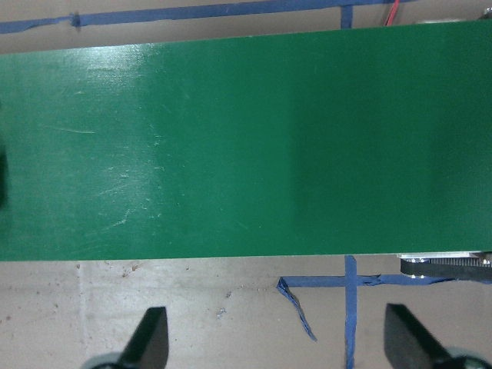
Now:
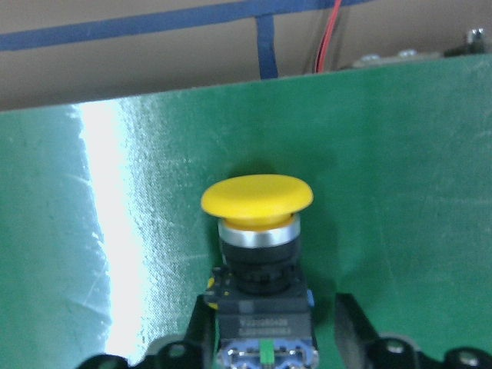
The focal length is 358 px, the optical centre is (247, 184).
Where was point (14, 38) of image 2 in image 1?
[175, 12]
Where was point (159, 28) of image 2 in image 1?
[275, 10]
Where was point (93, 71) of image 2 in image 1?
[226, 36]
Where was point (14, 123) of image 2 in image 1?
[206, 47]
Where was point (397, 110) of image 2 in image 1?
[441, 49]
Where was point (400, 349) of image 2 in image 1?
on the gripper
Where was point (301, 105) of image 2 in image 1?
[383, 43]
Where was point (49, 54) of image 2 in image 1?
[198, 23]
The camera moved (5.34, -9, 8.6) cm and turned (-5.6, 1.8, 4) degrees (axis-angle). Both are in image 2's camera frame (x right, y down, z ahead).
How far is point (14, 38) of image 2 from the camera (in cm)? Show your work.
Match in image 1: (175, 12)
Lens distortion: small
With the camera's turn undone = (175, 12) rotated by (5.6, -1.8, -4) degrees = (145, -29)
Disparity in x = 145 - 14 = 131 px
Pixels from centre = 145 - 247 = -102 px
Depth = (focal length · move right - pixels from centre · move ahead) / disparity = (358 · 5.34 - (-102) · 8.6) / 131 = (1911.72 - (-877.2)) / 131 = 2788.92 / 131 = 21.3 cm
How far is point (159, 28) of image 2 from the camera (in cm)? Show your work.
Match in image 1: (275, 10)
Lens distortion: small
With the camera's turn undone = (275, 10) rotated by (5.6, -1.8, -4) degrees = (251, -36)
Disparity in x = 251 - 159 = 92 px
Pixels from centre = 251 - 247 = 4 px
Depth = (focal length · move right - pixels from centre · move ahead) / disparity = (358 · 5.34 - 4 · 8.6) / 92 = (1911.72 - 34.4) / 92 = 1877.32 / 92 = 20.4 cm
